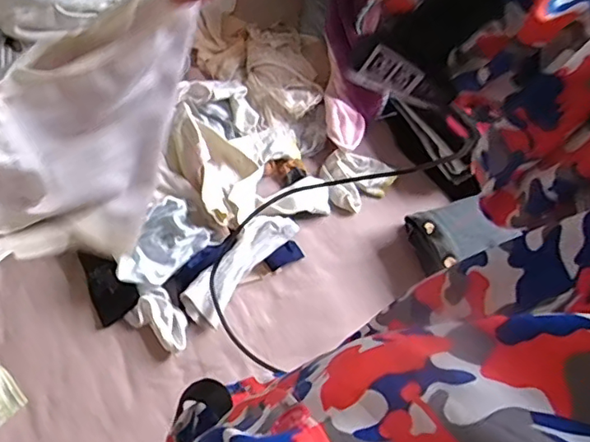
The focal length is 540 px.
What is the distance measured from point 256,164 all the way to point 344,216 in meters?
0.184

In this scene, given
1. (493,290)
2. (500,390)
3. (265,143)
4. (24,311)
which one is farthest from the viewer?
(265,143)

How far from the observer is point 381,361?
0.882ft

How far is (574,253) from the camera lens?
1.009 ft

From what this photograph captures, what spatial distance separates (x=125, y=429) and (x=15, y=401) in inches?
6.66

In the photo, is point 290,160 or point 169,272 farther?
point 290,160

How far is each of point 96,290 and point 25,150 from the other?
1.900 ft

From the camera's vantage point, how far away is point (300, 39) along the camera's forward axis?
45.63 inches

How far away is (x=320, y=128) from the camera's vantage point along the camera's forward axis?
105.0cm

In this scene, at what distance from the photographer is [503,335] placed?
0.839 ft

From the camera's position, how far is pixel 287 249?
939mm

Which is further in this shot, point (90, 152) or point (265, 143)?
point (265, 143)

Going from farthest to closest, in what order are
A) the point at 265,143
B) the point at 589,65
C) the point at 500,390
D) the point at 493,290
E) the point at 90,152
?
the point at 265,143, the point at 90,152, the point at 493,290, the point at 589,65, the point at 500,390

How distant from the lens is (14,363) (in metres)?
0.807

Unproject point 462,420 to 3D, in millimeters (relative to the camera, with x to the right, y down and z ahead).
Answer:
(64, 78, 229)

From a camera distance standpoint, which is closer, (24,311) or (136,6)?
(136,6)

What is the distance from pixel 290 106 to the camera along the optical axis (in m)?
1.037

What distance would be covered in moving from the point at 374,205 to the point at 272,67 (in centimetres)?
34.4

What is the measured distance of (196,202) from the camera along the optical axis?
88.2 cm

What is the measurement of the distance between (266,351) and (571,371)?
0.679 meters

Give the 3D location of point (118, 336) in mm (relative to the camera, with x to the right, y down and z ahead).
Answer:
(-278, 180, 842)

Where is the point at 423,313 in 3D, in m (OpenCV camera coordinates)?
(0.088, 0.063, 0.398)

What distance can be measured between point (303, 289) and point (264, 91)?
1.304ft
